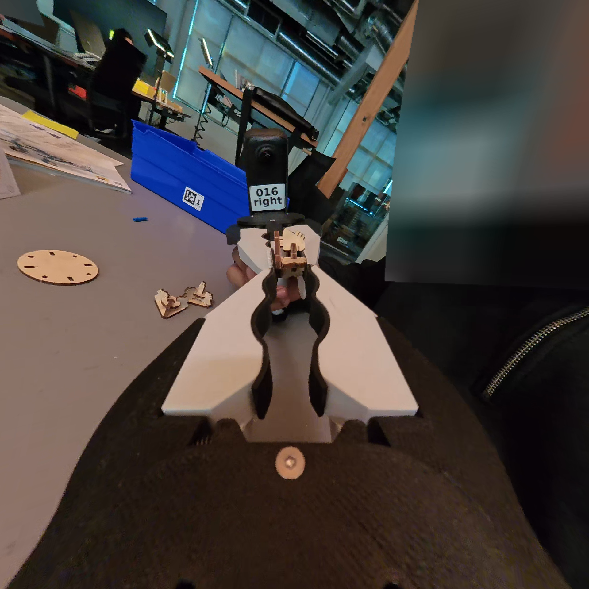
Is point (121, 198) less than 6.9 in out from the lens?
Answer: no
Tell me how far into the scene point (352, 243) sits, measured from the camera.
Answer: 491.4 cm
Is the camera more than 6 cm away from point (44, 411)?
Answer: yes
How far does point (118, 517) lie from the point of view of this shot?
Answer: 4.3 cm
